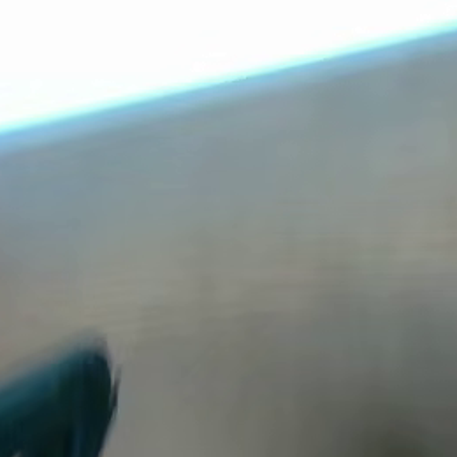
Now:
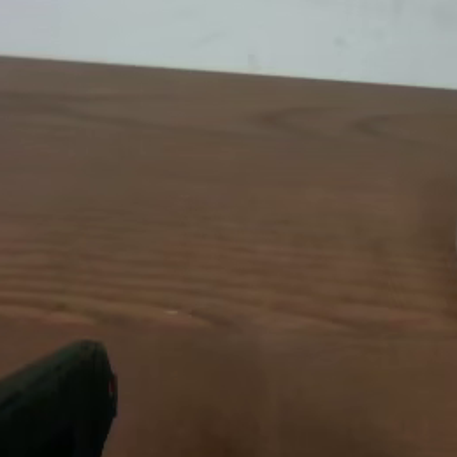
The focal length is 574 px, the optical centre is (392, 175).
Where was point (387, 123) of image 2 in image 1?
[429, 56]
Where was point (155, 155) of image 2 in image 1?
[240, 149]
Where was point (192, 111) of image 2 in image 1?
[256, 96]
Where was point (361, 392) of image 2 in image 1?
out of view
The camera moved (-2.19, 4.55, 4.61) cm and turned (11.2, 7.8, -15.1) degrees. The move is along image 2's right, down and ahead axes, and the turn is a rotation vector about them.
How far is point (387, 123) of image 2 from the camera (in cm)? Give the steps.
Match in image 1: (429, 56)
Lens distortion: small
Corrected for the turn = (429, 56) rotated by (-11.2, -7.8, 15.1) degrees = (366, 172)
Disparity in y = 172 - 123 = 49 px
Pixels from centre = 172 - 175 = -3 px
Depth = (focal length * move down - pixels from centre * move ahead) / disparity = (574 * 4.55 - (-3) * 4.61) / 49 = (2611.7 - (-13.83)) / 49 = 2625.53 / 49 = 53.6 cm
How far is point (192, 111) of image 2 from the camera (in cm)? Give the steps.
Match in image 1: (256, 96)
Lens distortion: small
Corrected for the turn = (256, 96) rotated by (-11.2, -7.8, 15.1) degrees = (185, 163)
Disparity in y = 163 - 111 = 52 px
Pixels from centre = 163 - 175 = -12 px
Depth = (focal length * move down - pixels from centre * move ahead) / disparity = (574 * 4.55 - (-12) * 4.61) / 52 = (2611.7 - (-55.32)) / 52 = 2667.02 / 52 = 51.3 cm
